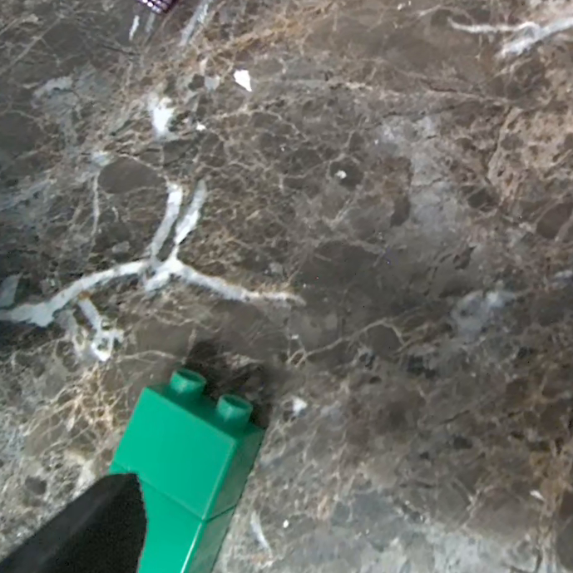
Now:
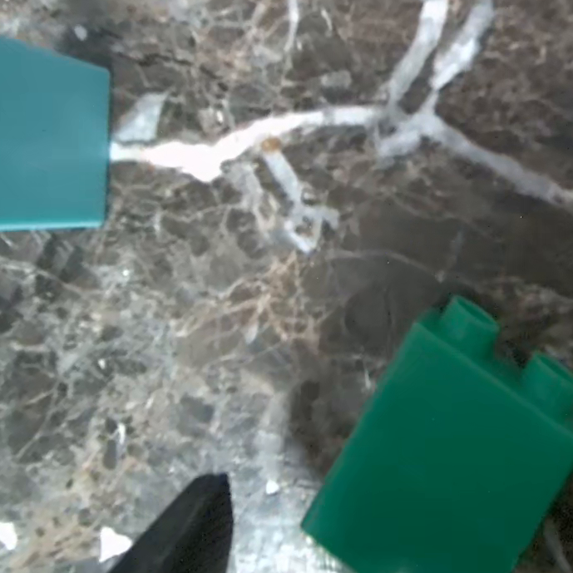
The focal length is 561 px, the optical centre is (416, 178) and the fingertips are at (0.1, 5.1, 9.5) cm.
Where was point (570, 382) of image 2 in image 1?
[244, 409]
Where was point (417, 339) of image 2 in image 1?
[146, 398]
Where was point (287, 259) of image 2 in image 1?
[92, 368]
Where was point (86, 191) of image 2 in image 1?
out of view
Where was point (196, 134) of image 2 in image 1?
[38, 296]
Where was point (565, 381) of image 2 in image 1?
[240, 409]
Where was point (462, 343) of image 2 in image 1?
[179, 397]
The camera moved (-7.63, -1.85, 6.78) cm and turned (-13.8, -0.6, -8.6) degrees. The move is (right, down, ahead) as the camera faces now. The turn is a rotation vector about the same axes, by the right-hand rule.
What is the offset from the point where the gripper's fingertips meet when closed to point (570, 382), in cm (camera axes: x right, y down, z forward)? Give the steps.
Match in image 1: (244, 409)
Lens distortion: small
With the camera's turn undone = (244, 409) rotated by (13.8, 0.6, 8.6) degrees = (240, 237)
Shift in x = 240 - 570 = -330 px
Pixels from centre = 240 - 416 = -176 px
Depth = (focal length · move right - pixels from centre · move ahead) / shift = (561 · (-7.63) - (-176) · 6.78) / (-330) = (-4280.43 - (-1193.28)) / (-330) = -3087.15 / (-330) = 9.4 cm
Right of the camera ≈ 2.6 cm
Down from the camera ≈ 3.2 cm
From the fingertips = (right, down, depth) - fingertips = (2.6, 3.2, 9.4) - (0.1, 5.1, 9.5) = (2.5, -1.9, -0.1) cm
Between the fingers? maybe
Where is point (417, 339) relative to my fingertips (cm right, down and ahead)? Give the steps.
Match in image 1: (146, 398)
Lens distortion: small
With the camera's turn undone = (146, 398) rotated by (13.8, 0.6, 8.6) degrees = (149, 214)
Shift in x = 149 - 417 = -268 px
Pixels from centre = 149 - 416 = -267 px
Depth = (focal length · move right - pixels from centre · move ahead) / shift = (561 · (-7.63) - (-267) · 6.78) / (-268) = (-4280.43 - (-1810.26)) / (-268) = -2470.17 / (-268) = 9.2 cm
Right of the camera = (x - centre x) · depth / focal length = (417 - 416) · 9.2 / 561 = 0.0 cm
Down from the camera = (y - centre y) · depth / focal length = (339 - 178) · 9.2 / 561 = 2.6 cm
From the fingertips = (right, down, depth) - fingertips = (0.0, 2.6, 9.2) - (0.1, 5.1, 9.5) = (-0.1, -2.5, -0.3) cm
Between the fingers? no
